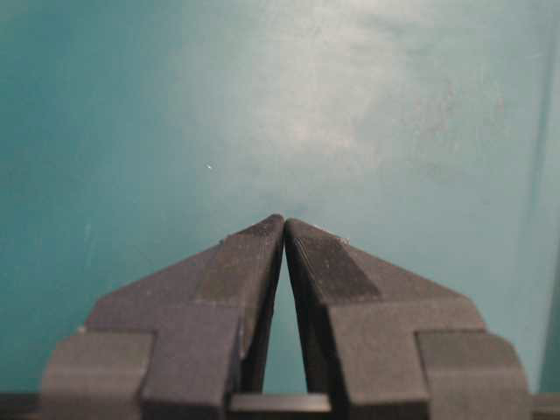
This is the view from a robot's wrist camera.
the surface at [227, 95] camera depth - 23.5 centimetres
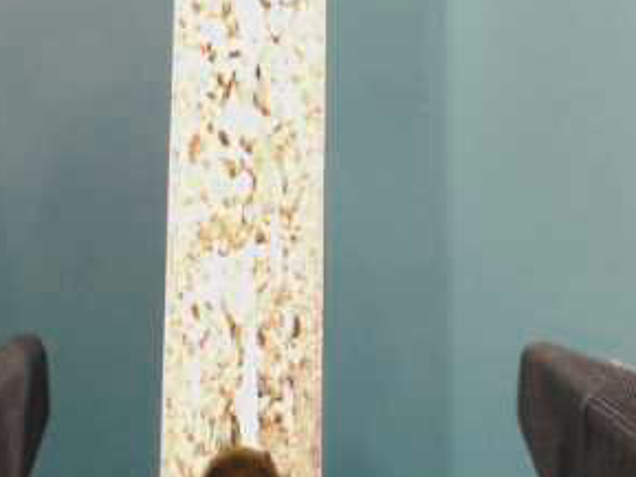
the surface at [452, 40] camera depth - 19.6 centimetres
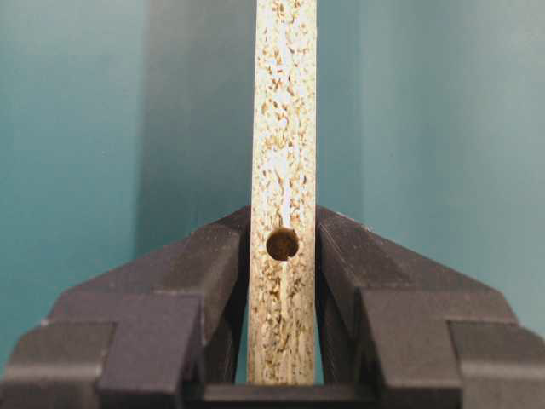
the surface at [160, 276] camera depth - 9.1 centimetres
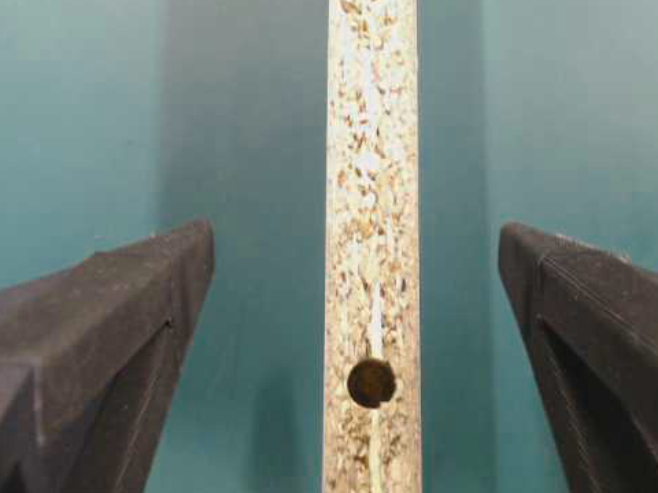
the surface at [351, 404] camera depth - 13.8 centimetres
